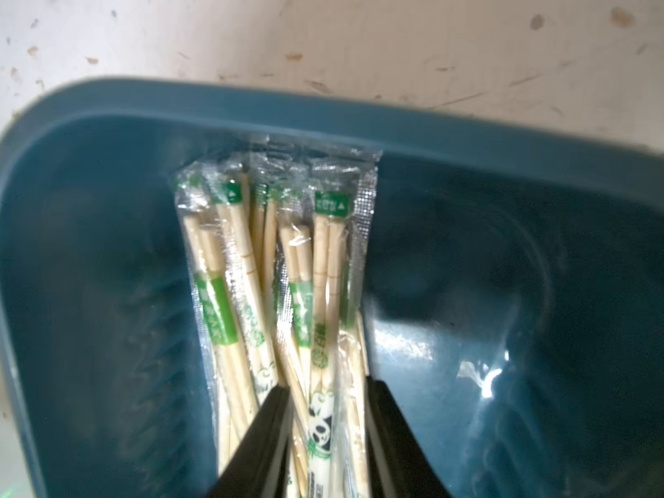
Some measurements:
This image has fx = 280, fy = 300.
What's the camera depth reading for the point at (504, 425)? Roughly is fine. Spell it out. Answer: Eleven centimetres.
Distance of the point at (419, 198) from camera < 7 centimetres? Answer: No.
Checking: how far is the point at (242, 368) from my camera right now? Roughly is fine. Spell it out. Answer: Eleven centimetres.
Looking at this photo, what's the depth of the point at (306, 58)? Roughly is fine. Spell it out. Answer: Nine centimetres.
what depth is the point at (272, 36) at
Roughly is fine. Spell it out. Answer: Nine centimetres.
